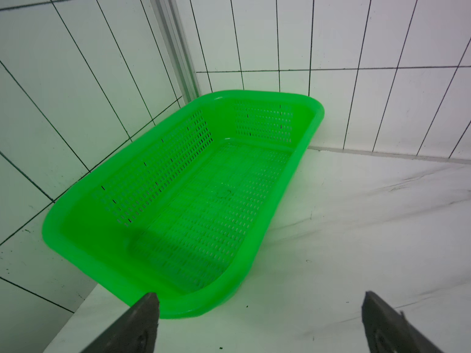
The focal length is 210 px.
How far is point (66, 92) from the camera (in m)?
0.27
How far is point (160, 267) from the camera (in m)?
0.27
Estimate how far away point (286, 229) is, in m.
0.28
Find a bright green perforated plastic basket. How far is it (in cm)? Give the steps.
Pixel: (317, 109)
Edges: (112, 293), (260, 91)
Size in the image = sqrt((260 - 112)^2 + (293 - 91)^2) = 250 px
Real size ≈ 35.6 cm
Distance from the camera = focal length * real size / size in the image = 210 * 35.6 / 250 = 29.9 cm
